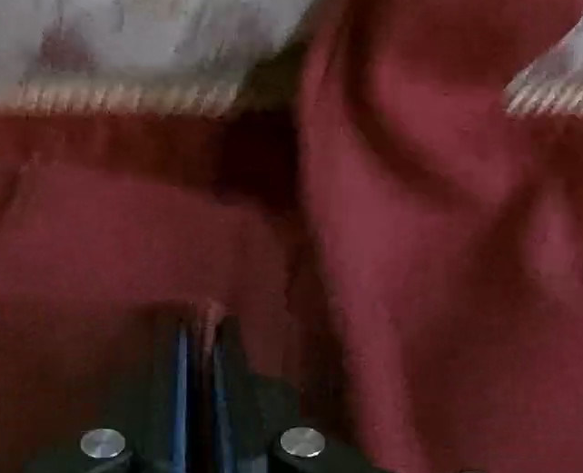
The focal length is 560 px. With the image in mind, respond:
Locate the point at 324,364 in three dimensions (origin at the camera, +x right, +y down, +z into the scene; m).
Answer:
(0.008, 0.030, 0.130)

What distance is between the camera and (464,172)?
0.19 metres

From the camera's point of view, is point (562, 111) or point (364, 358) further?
point (562, 111)

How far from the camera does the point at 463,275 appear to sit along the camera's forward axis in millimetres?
164

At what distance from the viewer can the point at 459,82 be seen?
8.10 inches

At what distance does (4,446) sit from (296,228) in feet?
0.34

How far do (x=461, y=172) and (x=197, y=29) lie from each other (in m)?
0.12

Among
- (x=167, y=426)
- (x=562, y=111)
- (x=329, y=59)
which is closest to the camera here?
(x=167, y=426)

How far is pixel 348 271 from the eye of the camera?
0.454ft

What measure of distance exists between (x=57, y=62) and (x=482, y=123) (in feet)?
0.59

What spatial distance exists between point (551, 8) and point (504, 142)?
0.06 metres

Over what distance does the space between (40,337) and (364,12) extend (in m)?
0.15

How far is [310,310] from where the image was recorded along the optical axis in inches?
5.63

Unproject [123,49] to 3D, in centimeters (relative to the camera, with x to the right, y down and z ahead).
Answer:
(-6.8, -7.7, 21.4)

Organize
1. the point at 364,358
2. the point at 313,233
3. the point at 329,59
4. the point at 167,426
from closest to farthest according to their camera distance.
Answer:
the point at 167,426 → the point at 364,358 → the point at 313,233 → the point at 329,59

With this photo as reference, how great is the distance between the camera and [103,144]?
0.22m

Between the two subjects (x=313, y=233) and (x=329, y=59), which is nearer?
(x=313, y=233)

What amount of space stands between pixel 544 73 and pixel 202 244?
0.17 meters

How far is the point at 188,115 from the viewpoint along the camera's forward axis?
224 mm

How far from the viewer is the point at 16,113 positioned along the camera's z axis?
0.720 ft

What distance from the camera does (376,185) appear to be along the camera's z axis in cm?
18.3

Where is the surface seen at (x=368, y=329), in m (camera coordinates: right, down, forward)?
(0.018, 0.021, 0.126)
